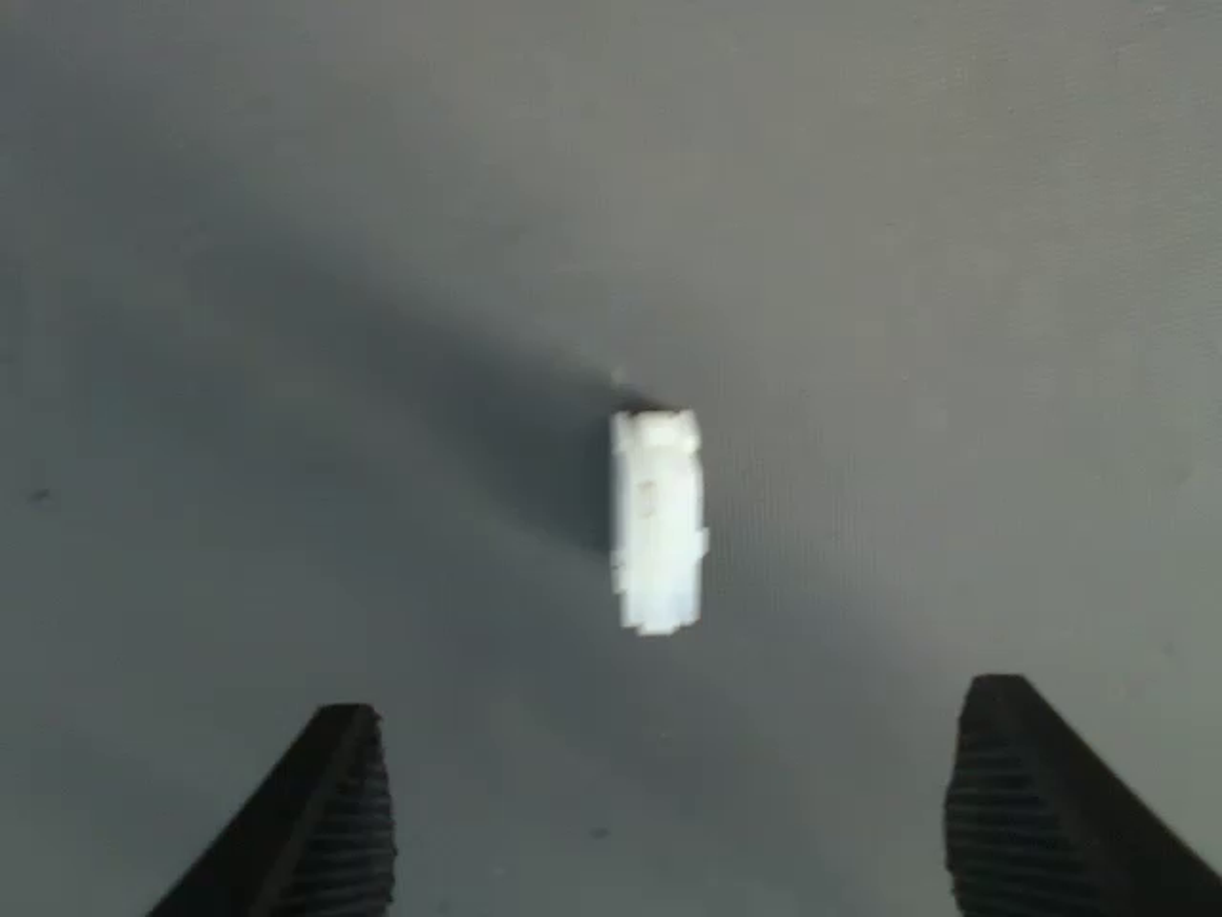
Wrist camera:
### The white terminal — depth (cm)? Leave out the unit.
16.1

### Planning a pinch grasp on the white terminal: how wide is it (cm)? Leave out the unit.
1.3

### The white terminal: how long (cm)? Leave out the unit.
3.1

